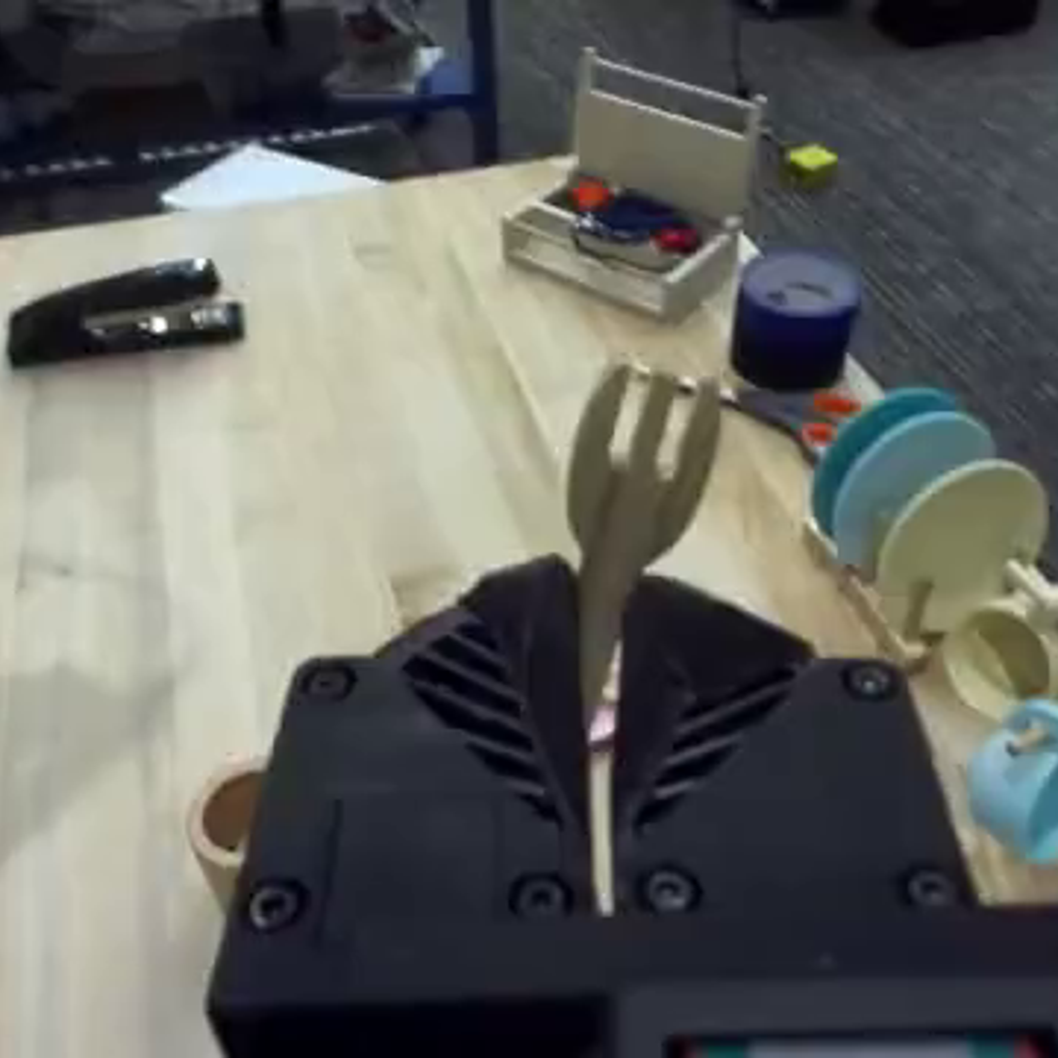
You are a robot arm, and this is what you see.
[INFO] width (the black stapler at x=145, y=310): 5.8 cm
[INFO] estimated 3D distance, the light blue plate at x=936, y=442 to the black stapler at x=145, y=310: 60.3 cm
[INFO] the light blue plate at x=936, y=442 depth value: 62.7 cm
[INFO] the black stapler at x=145, y=310 depth: 84.3 cm
